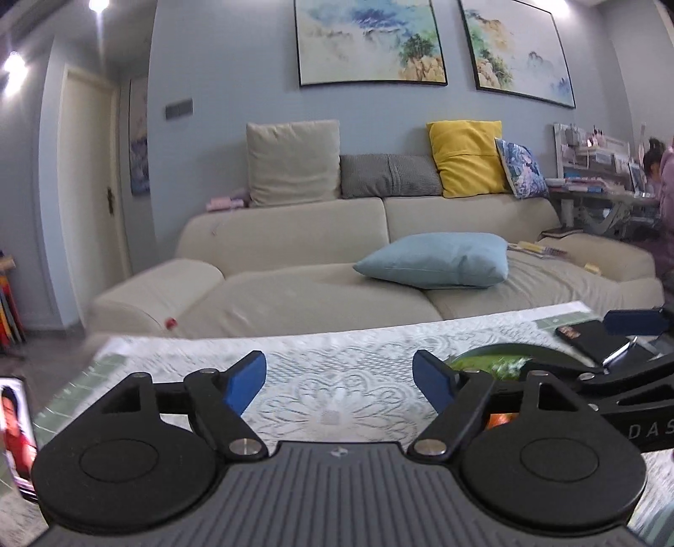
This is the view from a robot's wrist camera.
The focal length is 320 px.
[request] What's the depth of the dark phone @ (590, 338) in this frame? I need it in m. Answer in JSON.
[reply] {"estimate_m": 0.5}
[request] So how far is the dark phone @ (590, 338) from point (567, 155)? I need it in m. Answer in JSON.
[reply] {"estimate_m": 1.6}
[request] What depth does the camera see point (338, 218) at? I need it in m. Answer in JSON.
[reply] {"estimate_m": 1.4}
